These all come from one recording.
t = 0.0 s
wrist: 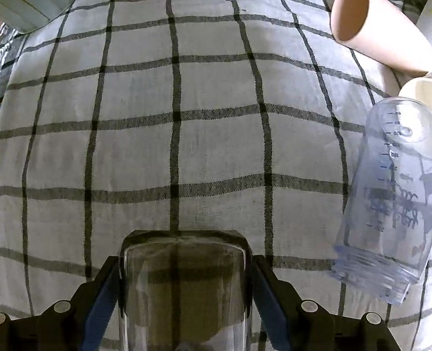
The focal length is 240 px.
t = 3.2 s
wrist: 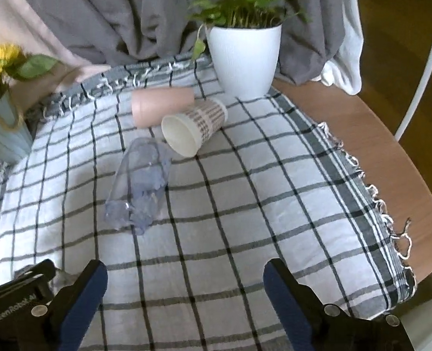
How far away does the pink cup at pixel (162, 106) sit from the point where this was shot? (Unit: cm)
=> 37.3 cm
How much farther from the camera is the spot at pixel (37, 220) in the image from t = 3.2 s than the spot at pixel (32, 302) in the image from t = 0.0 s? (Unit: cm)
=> 18.9 cm
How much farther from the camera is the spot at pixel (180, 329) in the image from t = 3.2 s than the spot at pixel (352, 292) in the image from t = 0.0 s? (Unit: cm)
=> 8.1 cm
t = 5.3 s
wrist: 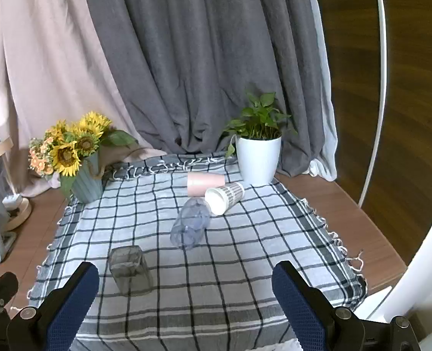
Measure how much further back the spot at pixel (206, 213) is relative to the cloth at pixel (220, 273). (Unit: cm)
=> 15.7 cm
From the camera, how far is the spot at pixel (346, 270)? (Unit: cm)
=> 41.4 cm
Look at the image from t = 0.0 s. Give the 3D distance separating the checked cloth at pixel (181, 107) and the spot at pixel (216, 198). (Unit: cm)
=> 6.6 cm
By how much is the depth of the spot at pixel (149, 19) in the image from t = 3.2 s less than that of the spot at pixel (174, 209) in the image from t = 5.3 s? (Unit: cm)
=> 22.6 cm
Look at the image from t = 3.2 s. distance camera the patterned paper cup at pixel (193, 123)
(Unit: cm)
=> 32.5 cm
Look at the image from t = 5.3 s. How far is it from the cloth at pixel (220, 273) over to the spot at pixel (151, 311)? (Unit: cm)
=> 15.3 cm
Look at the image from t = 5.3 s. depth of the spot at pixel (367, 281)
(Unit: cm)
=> 38.5 cm
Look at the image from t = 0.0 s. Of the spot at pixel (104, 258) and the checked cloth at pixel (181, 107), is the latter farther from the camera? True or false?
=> true
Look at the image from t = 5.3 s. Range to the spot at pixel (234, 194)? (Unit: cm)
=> 60.5 cm
